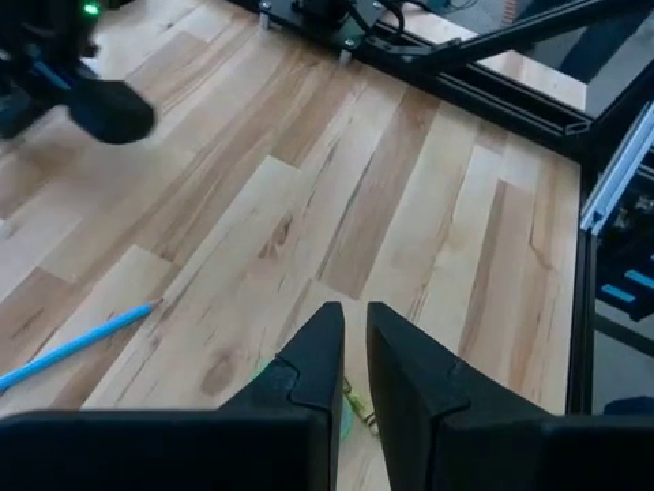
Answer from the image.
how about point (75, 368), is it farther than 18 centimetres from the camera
Yes
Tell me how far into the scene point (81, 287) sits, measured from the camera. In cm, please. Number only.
30.8
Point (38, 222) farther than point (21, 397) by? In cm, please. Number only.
6.4
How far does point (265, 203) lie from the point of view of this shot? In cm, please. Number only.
38.7
